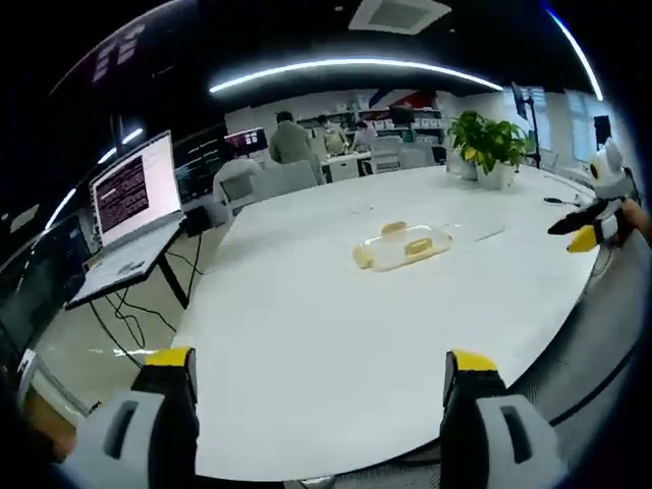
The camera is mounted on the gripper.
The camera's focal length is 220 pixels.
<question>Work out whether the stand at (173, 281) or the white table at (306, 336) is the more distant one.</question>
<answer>the stand</answer>
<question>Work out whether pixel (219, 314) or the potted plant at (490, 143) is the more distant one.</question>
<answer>the potted plant at (490, 143)</answer>
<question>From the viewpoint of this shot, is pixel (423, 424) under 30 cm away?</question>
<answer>yes</answer>
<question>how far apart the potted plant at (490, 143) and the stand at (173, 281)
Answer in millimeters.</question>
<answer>1251 mm</answer>
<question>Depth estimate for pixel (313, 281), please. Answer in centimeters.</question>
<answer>37.7 cm</answer>
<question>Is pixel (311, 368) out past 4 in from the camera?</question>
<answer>yes</answer>
